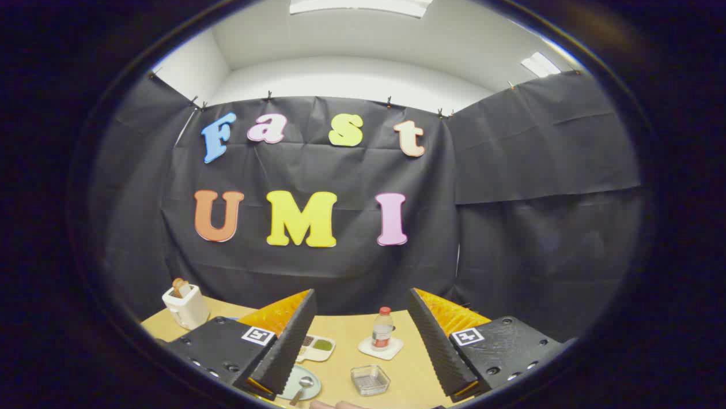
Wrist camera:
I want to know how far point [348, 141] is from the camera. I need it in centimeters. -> 96.7 cm
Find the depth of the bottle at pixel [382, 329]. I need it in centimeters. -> 40.6 cm
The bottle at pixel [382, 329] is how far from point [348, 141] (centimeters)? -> 98.9 cm
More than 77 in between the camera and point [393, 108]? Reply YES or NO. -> NO
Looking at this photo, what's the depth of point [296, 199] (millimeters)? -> 840 mm
